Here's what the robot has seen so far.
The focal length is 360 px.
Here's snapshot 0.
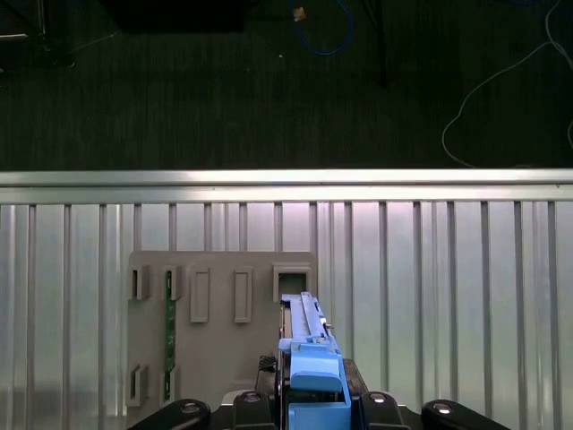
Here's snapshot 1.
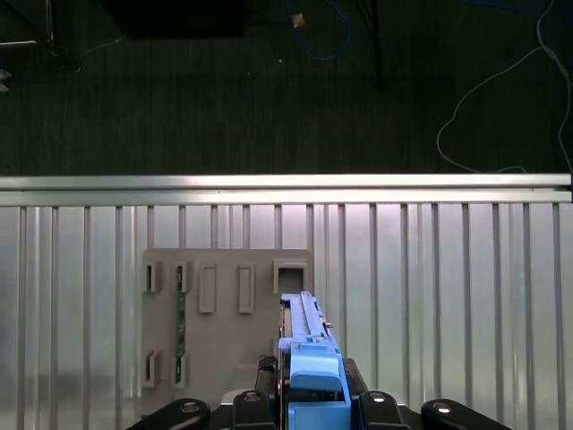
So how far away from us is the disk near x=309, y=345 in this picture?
13.7 centimeters
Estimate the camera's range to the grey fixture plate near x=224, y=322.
42.6 centimeters
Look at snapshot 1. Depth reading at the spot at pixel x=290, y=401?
12.1 centimeters
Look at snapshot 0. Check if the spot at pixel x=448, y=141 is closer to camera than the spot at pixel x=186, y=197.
no
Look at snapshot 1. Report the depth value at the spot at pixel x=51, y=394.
43.2 centimeters
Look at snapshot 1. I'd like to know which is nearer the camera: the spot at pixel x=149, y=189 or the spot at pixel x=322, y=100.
the spot at pixel x=149, y=189
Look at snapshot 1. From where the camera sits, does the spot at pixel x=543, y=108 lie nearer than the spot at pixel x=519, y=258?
no
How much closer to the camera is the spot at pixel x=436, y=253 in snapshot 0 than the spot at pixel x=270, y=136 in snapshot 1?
87.1 centimeters
